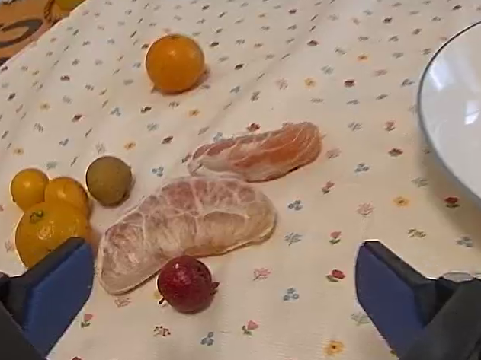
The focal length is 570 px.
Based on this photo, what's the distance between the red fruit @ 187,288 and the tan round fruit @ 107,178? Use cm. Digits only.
9.5

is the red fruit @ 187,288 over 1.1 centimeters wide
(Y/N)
Y.

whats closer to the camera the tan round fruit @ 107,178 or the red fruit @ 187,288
red fruit

